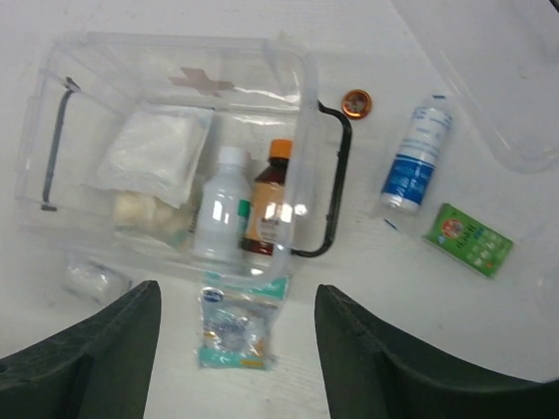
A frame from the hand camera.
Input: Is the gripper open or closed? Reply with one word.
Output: Open
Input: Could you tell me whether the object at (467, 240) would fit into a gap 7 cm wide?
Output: Yes.
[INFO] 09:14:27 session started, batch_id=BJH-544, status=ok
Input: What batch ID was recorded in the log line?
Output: BJH-544
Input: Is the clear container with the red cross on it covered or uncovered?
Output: It is uncovered, with its contents exposed from above.
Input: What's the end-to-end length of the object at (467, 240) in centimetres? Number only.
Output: 5.9
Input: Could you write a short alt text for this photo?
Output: A clear plastic first-aid box holding bottles and white packets sits on a white surface with loose items around it, seen above two dark gripper fingers.
